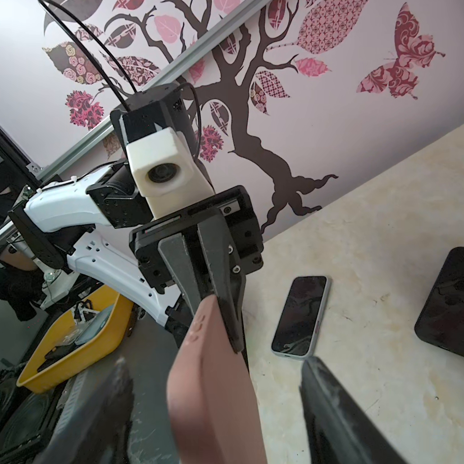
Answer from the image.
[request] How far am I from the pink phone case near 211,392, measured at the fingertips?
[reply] 1.3 centimetres
